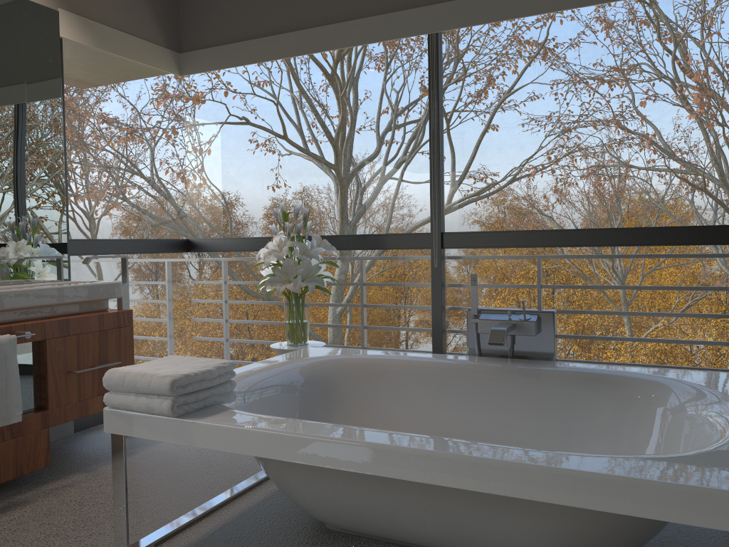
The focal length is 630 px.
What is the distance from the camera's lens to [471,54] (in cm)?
553

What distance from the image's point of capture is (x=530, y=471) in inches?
57.9

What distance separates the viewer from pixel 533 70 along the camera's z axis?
17.2ft

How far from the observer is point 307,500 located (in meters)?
2.11

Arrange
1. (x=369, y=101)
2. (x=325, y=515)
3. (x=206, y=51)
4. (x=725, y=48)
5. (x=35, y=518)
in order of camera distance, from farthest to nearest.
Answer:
1. (x=369, y=101)
2. (x=725, y=48)
3. (x=206, y=51)
4. (x=35, y=518)
5. (x=325, y=515)

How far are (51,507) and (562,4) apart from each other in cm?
326

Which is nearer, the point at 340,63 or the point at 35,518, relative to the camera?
the point at 35,518

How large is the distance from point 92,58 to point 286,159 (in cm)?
458

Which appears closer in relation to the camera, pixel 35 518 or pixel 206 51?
pixel 35 518

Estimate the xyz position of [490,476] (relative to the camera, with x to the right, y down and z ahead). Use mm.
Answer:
(301, 502, 1512)

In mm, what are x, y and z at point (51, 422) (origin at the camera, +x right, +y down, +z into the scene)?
(-1410, 697, 2844)

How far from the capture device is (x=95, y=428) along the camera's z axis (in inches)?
142

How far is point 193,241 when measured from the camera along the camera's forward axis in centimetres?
433

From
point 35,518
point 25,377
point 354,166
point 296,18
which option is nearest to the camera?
point 35,518

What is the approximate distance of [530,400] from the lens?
257 centimetres

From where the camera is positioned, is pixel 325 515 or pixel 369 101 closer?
pixel 325 515

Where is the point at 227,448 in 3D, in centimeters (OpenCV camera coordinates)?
(-40, 53, 186)

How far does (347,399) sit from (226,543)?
0.85 m

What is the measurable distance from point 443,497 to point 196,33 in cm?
353

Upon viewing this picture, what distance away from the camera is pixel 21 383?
2.76 m

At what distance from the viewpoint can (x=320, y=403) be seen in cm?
279

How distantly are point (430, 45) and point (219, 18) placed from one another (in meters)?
1.50

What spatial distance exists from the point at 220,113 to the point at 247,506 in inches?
204
